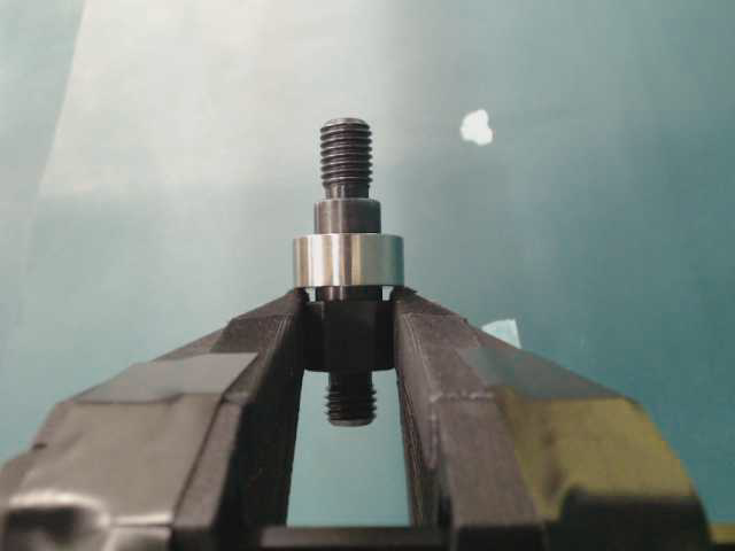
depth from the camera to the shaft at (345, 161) Approx. 0.158 meters
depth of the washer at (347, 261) Approx. 0.154 meters
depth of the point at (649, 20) Approx. 0.310 meters
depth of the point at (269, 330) Approx. 0.119 meters
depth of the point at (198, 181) Approx. 0.308 meters
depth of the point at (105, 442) Approx. 0.072 meters
